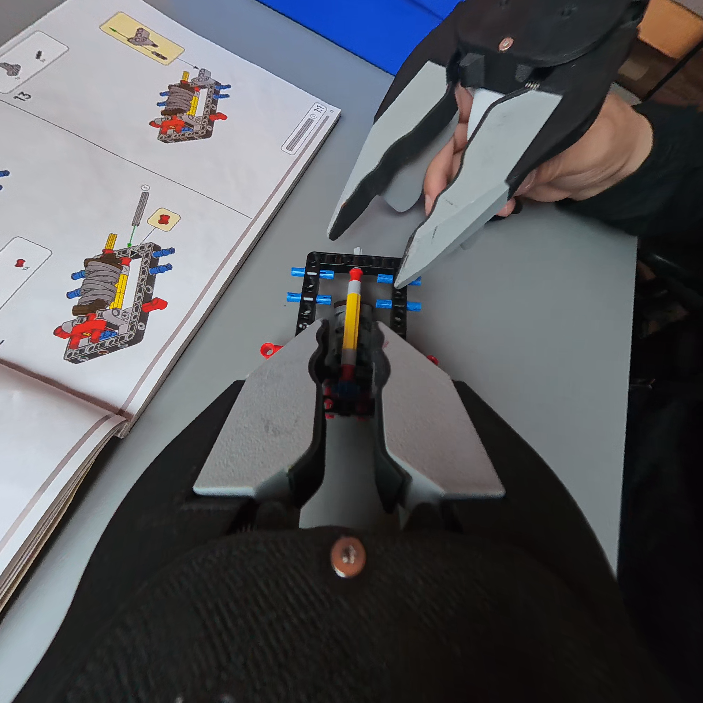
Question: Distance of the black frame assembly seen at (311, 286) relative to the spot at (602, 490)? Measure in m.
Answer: About 0.219 m.

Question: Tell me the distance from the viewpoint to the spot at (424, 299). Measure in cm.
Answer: 20.0 cm.

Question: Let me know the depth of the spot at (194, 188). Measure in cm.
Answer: Estimated at 18.3 cm.

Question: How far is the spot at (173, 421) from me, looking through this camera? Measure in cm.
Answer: It's roughly 14.4 cm from the lens.

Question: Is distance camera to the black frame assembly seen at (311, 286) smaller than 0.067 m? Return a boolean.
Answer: false

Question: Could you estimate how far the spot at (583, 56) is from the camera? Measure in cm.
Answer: The camera is 12.3 cm from the spot at (583, 56).

